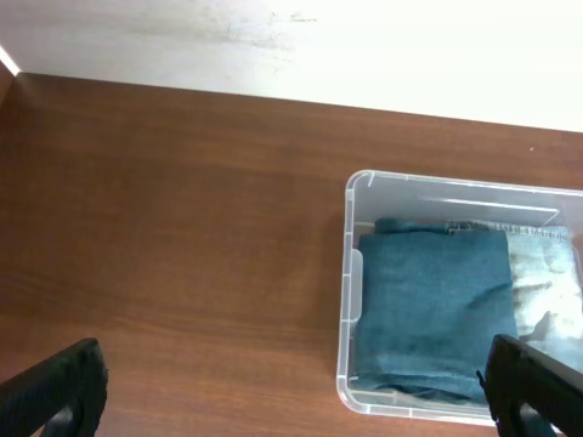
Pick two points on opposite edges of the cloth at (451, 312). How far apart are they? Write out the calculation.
True size ~ 18.1 cm
Opposite edges: (362, 308), (513, 316)
Size in the image = sqrt((513 - 362)**2 + (316 - 308)**2) = 151 px
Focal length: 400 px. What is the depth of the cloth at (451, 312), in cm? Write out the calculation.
Distance from the camera = focal length * true size / size in the image = 400 * 18.1 / 151 = 47.9 cm
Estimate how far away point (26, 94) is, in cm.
70.0
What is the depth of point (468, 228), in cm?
54.3
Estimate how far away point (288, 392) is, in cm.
51.7
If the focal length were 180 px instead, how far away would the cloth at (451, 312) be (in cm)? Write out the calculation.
Distance from the camera = focal length * true size / size in the image = 180 * 18.1 / 151 = 21.6 cm
